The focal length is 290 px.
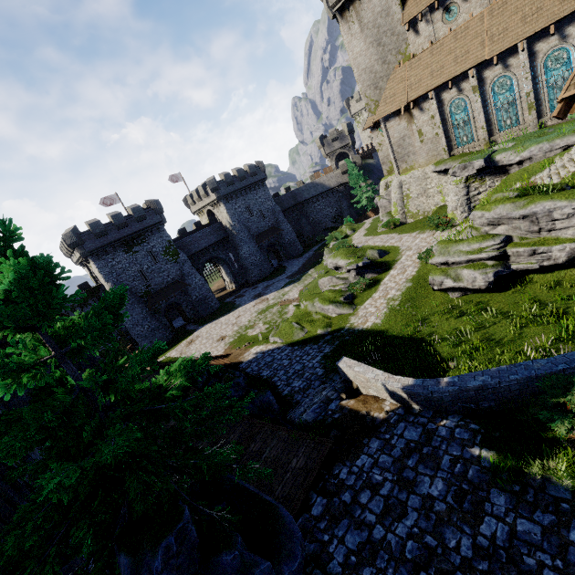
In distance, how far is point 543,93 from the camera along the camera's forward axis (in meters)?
20.3

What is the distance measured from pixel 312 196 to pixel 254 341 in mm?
37672

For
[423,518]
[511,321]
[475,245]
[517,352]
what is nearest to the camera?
[423,518]

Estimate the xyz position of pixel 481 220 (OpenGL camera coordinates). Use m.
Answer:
(9.98, 3.46, -15.07)

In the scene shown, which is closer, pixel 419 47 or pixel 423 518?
pixel 423 518

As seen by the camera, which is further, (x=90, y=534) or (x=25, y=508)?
(x=25, y=508)

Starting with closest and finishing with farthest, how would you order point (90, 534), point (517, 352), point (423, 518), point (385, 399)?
1. point (90, 534)
2. point (423, 518)
3. point (385, 399)
4. point (517, 352)

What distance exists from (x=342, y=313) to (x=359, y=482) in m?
12.7

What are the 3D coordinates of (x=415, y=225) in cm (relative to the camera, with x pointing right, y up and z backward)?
(1178, 567, -2690)

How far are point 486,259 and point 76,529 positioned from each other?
17.3 m

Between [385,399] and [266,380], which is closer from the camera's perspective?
[385,399]

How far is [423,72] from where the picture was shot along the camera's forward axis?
80.8ft

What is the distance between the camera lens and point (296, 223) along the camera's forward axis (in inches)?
2256

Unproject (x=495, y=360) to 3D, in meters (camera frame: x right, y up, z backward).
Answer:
(7.81, -2.73, -10.99)

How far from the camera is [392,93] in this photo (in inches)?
1061

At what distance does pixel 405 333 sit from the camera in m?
14.8

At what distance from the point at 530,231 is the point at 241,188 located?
41.0m

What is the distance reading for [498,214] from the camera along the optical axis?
14.1 metres

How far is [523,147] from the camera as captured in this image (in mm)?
19111

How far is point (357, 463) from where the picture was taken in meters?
7.44

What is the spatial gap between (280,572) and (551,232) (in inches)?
635

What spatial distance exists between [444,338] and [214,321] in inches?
1160

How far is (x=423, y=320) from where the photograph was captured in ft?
49.7
